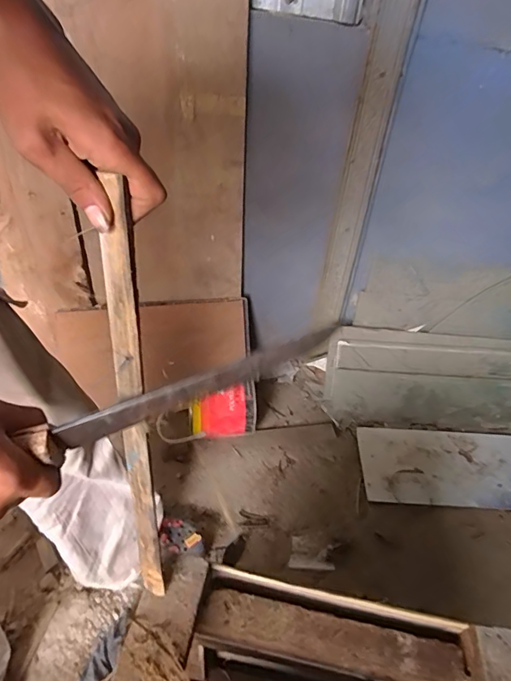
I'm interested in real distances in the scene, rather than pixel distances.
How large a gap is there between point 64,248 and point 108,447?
22.68 inches

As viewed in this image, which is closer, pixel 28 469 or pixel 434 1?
pixel 28 469

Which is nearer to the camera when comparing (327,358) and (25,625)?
(25,625)

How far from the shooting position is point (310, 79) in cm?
91.5

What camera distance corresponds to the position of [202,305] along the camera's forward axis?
1189 millimetres

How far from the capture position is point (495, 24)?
812 millimetres

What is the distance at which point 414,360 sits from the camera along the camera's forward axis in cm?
119.7

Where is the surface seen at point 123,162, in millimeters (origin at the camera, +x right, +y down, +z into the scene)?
(-82, -112, 271)

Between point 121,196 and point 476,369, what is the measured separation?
1.177m

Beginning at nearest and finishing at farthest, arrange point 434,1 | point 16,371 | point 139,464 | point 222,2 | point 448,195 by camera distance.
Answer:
point 139,464
point 16,371
point 222,2
point 434,1
point 448,195

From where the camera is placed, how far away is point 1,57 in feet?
0.842

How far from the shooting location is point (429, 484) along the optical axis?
1.071 m

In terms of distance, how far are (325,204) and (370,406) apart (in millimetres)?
558

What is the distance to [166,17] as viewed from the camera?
800 mm

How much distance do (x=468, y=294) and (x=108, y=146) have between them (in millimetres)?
1142

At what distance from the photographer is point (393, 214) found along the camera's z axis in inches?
51.44

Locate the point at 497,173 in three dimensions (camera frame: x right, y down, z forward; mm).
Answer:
(625, -431, 1052)

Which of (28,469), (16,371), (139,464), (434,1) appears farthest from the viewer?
(434,1)

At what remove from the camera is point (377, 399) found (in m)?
1.187

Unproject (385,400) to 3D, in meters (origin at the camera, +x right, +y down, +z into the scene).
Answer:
(0.364, 0.167, 1.190)

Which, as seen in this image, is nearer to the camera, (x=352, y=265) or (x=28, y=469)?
(x=28, y=469)

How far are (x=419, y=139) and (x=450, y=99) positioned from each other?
137 mm

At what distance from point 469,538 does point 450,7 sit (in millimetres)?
1199
